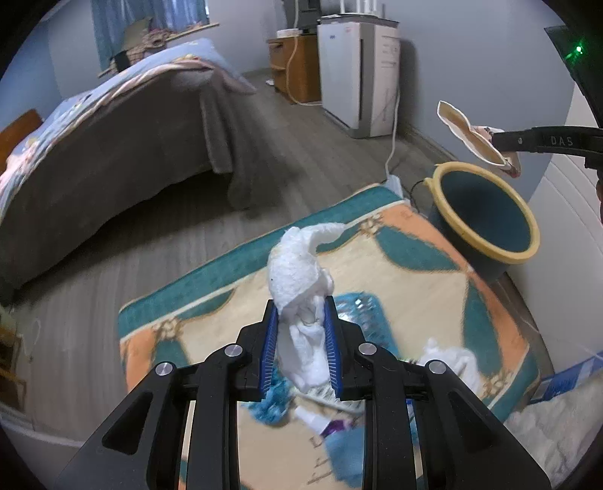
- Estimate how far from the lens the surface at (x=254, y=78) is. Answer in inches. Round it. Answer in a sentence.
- It's 88 inches away.
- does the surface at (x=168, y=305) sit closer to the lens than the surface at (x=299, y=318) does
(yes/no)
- No
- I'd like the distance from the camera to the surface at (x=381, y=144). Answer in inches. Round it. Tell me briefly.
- Depth: 38 inches.
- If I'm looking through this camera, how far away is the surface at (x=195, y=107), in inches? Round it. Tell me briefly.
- About 19 inches.
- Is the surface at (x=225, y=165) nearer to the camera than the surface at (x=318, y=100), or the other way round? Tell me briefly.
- Going with the surface at (x=225, y=165).
